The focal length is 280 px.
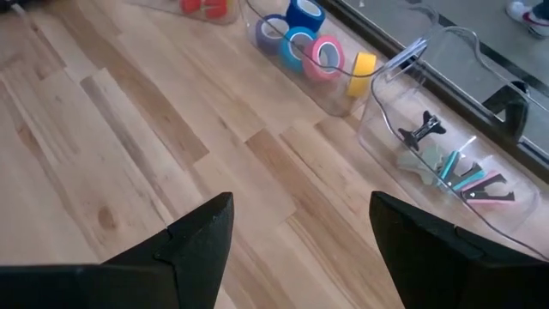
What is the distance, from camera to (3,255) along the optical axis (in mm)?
331

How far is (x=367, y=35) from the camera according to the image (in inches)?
18.25

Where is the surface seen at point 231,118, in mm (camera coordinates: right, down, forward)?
(-70, -53, 411)

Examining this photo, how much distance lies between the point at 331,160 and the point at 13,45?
21.71 inches

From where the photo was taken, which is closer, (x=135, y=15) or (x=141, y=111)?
(x=141, y=111)

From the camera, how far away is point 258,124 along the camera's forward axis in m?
0.408

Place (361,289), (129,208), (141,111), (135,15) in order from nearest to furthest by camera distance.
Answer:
(361,289) < (129,208) < (141,111) < (135,15)

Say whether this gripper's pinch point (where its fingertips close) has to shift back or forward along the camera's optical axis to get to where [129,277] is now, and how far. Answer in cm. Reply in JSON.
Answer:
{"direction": "back", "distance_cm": 6.5}

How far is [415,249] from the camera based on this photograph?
78 millimetres

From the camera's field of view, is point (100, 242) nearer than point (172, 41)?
Yes

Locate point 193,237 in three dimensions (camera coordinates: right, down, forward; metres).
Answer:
(-0.022, 0.021, 0.070)

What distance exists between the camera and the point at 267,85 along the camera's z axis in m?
0.435

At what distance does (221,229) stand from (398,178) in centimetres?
34.0

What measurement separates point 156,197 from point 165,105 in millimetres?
143

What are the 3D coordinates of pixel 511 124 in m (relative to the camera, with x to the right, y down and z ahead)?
(0.322, -0.041, 0.382)

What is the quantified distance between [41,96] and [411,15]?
0.623 meters

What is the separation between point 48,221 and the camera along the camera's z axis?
34.8 cm

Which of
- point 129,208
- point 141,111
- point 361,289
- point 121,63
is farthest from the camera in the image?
point 121,63

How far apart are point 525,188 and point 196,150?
45.0cm

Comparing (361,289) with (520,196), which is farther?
(520,196)

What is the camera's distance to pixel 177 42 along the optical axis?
468 millimetres

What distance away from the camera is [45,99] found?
0.419 meters

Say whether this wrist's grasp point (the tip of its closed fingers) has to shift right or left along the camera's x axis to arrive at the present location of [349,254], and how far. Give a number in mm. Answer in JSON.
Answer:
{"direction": "right", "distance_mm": 75}

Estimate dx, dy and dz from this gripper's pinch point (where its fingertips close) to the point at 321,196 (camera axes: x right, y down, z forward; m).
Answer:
(0.045, 0.036, 0.257)

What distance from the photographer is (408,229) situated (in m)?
0.081

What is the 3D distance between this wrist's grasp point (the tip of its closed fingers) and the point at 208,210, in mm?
39

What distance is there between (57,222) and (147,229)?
0.378 feet
